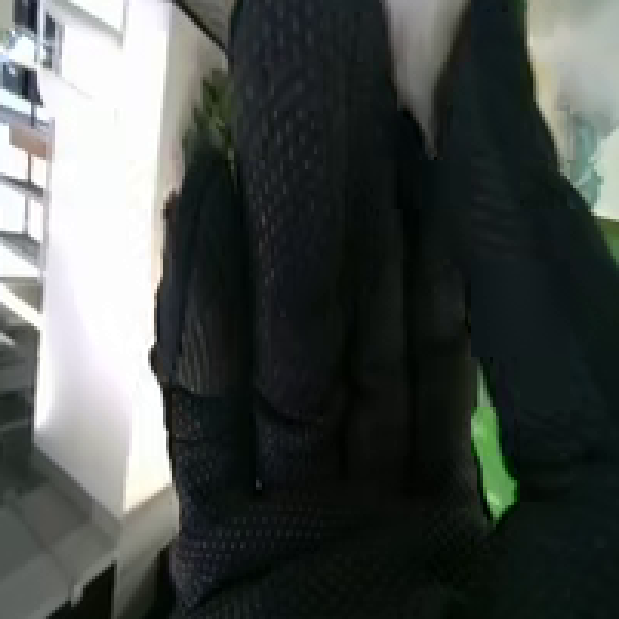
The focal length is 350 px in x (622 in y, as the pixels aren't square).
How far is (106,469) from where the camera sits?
2988 mm

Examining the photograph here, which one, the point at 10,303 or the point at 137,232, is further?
the point at 10,303

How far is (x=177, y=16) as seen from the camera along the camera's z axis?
2700mm

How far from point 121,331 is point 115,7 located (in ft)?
4.739

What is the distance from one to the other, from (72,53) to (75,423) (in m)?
1.691

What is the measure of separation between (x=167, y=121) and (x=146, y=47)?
36.7 centimetres

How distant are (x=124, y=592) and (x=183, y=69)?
2546mm

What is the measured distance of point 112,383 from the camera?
2.944 metres

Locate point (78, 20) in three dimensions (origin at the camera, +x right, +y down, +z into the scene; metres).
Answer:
(-1.385, -0.979, 2.139)

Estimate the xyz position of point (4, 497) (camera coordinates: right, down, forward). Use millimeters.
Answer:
(-2410, 838, 2868)

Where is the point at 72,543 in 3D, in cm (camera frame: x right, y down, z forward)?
(-188.6, 105.0, 285.3)

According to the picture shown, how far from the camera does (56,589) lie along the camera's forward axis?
2569 mm

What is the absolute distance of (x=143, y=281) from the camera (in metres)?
2.839

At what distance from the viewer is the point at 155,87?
2.760 metres

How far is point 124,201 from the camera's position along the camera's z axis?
112.67 inches

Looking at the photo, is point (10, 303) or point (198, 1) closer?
point (198, 1)

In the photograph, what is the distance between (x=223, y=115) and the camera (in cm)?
285.4

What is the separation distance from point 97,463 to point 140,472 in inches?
13.59

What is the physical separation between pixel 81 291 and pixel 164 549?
60.27 inches

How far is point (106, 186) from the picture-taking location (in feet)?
9.522
